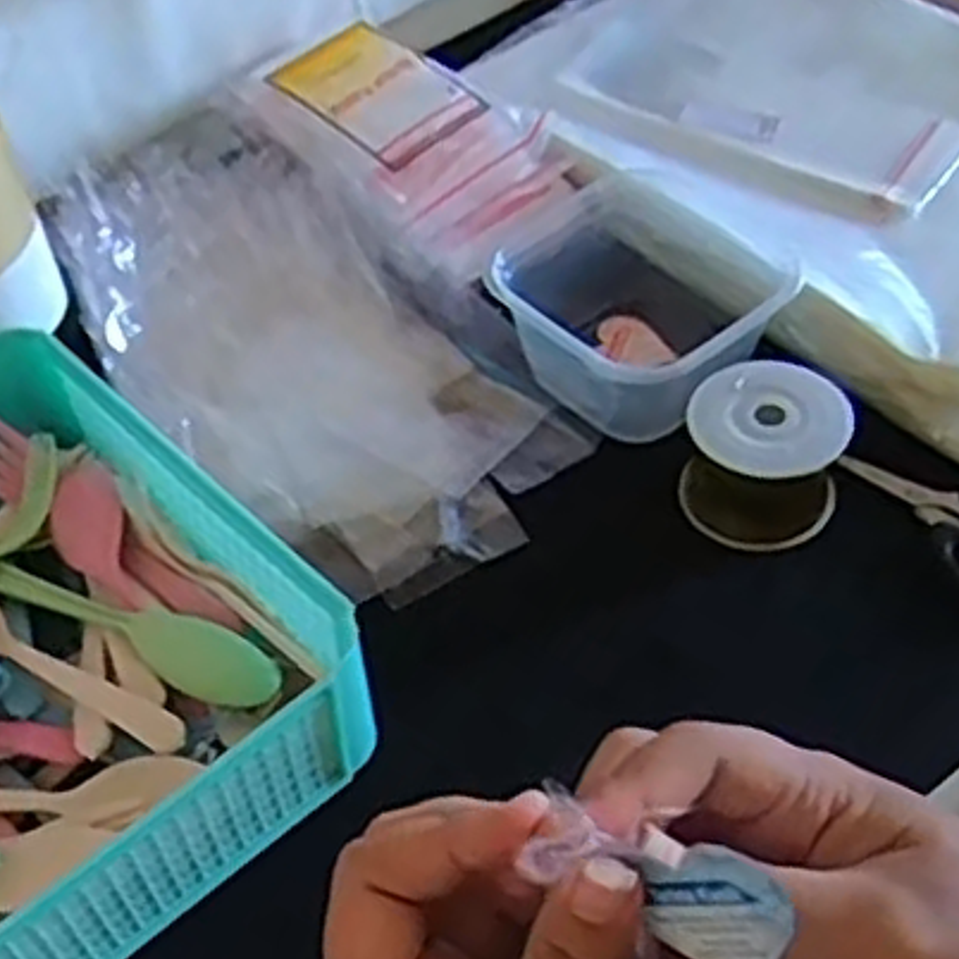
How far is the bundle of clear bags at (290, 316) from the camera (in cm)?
63.7
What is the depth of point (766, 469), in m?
0.543
